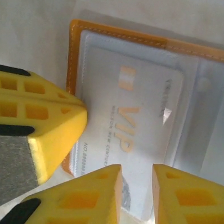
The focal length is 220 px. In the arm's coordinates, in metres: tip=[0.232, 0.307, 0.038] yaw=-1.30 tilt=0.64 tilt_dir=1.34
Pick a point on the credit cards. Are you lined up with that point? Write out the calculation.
Credit cards: at (136, 117)
Where the gripper would land, going straight down: (158, 157)
Error right in the image ~ -0.012 m
Error up in the image ~ 0.019 m
Image right, in the arm's axes = (cos(yaw), sin(yaw)) = (cos(-1.30), sin(-1.30)) = (0.267, -0.964)
Image up, in the arm's axes = (-sin(yaw), cos(yaw)) = (0.964, 0.267)
Move = error right * image right + error up * image up = -0.012 * (0.267, -0.964) + 0.019 * (0.964, 0.267) = (0.015, 0.017) m
Target = tip + move = (0.232, 0.307) + (0.015, 0.017) = (0.247, 0.324) m
Length of the move = sqrt(0.015**2 + 0.017**2) = 0.023 m
Lined up (within 0.02 m)? 0.023 >= 0.02, so no
